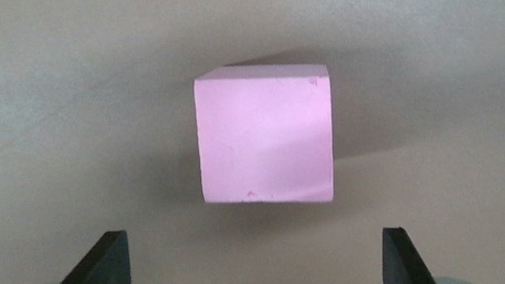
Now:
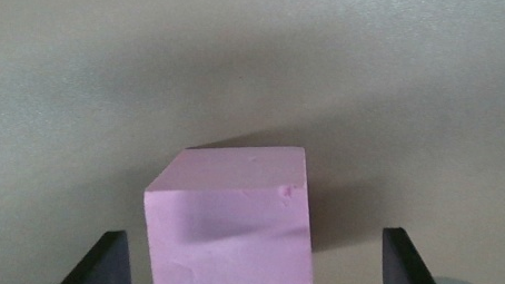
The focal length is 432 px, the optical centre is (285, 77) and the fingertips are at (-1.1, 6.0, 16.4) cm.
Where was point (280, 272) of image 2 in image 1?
[306, 151]
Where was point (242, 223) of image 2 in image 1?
[276, 108]
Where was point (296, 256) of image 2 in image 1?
[320, 137]
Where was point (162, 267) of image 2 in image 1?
[208, 145]
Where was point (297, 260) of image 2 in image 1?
[321, 140]
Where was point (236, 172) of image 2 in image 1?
[269, 73]
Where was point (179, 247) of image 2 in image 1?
[222, 128]
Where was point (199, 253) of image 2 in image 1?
[239, 133]
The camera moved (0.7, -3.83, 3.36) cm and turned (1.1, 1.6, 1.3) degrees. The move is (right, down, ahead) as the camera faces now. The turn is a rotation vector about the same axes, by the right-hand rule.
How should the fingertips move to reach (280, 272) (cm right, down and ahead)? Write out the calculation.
Match in image 1: (306, 151)
Lens distortion: small
With the camera's turn undone = (306, 151) rotated by (-1.1, -1.6, -1.3) degrees = (296, 159)
Disparity in y = 159 - 272 = -113 px
Pixels from centre = 159 - 77 = 82 px
Depth = (focal length × move down - pixels from centre × move ahead) / disparity = (432 × (-3.83) - 82 × 3.36) / (-113) = (-1654.56 - 275.52) / (-113) = -1930.08 / (-113) = 17.1 cm
Right of the camera = (x - centre x) × depth / focal length = (280 - 285) × 17.1 / 432 = -0.2 cm
Down from the camera = (y - centre y) × depth / focal length = (272 - 77) × 17.1 / 432 = 7.7 cm
Offset = (right, down, depth) - fingertips = (-0.2, 7.7, 17.1) - (-1.1, 6.0, 16.4) = (0.9, 1.7, 0.7) cm
Between the fingers? no
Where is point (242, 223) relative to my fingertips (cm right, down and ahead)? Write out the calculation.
Match in image 1: (276, 108)
Lens distortion: small
With the camera's turn undone = (276, 108) rotated by (-1.1, -1.6, -1.3) degrees = (265, 117)
Disparity in y = 117 - 223 = -106 px
Pixels from centre = 117 - 77 = 40 px
Depth = (focal length × move down - pixels from centre × move ahead) / disparity = (432 × (-3.83) - 40 × 3.36) / (-106) = (-1654.56 - 134.4) / (-106) = -1788.96 / (-106) = 16.9 cm
Right of the camera = (x - centre x) × depth / focal length = (242 - 285) × 16.9 / 432 = -1.7 cm
Down from the camera = (y - centre y) × depth / focal length = (223 - 77) × 16.9 / 432 = 5.7 cm
Offset = (right, down, depth) - fingertips = (-1.7, 5.7, 16.9) - (-1.1, 6.0, 16.4) = (-0.6, -0.3, 0.5) cm
Between the fingers? yes
